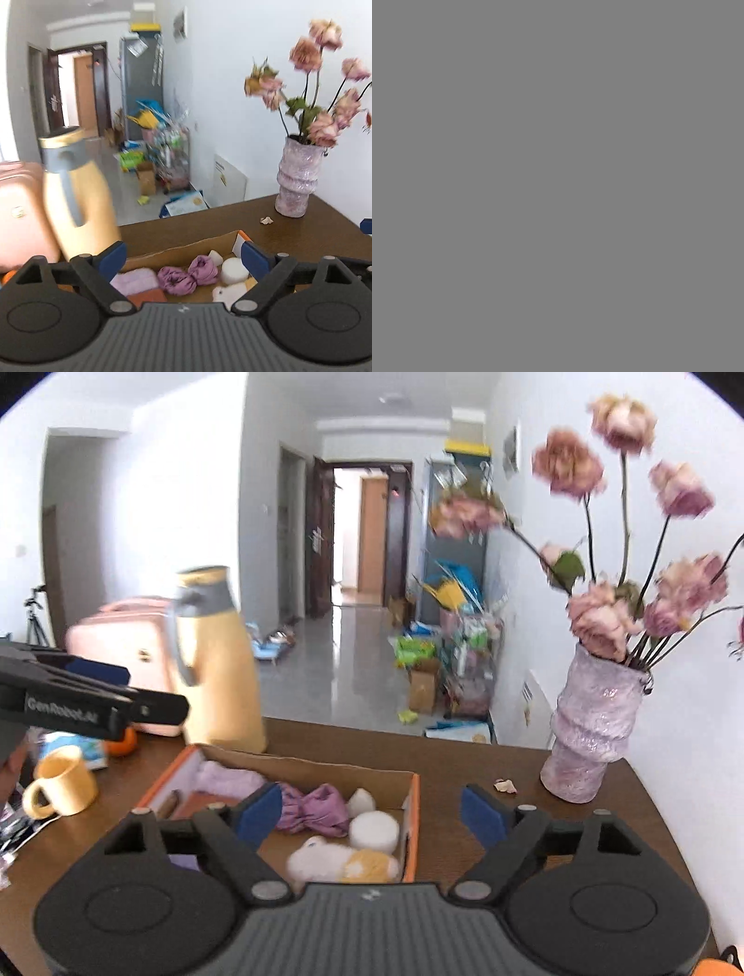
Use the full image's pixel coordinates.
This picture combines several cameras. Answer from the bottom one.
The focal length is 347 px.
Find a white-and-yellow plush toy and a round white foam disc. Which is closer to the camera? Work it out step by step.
White-and-yellow plush toy: at (345, 862), depth: about 33.2 cm
Round white foam disc: at (374, 831), depth: about 39.8 cm
Compare the depths: 33.2 < 39.8
Closer to the camera: white-and-yellow plush toy
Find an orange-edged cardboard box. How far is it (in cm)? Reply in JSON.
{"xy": [410, 819], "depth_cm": 37.8}
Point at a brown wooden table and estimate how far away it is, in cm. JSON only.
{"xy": [465, 757], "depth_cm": 59.1}
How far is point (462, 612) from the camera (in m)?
2.164
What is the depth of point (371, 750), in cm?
59.7
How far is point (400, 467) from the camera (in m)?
3.707
